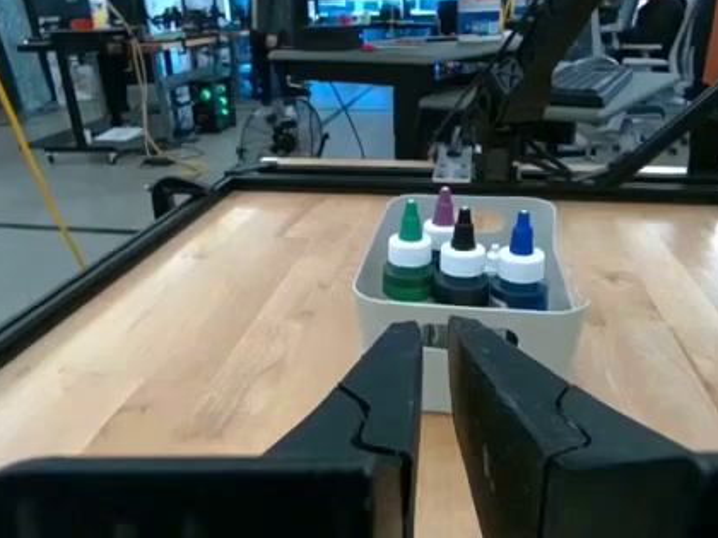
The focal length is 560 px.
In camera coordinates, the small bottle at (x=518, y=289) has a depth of 33cm.
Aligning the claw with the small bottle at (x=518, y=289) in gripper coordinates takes 7cm right and 9cm down.
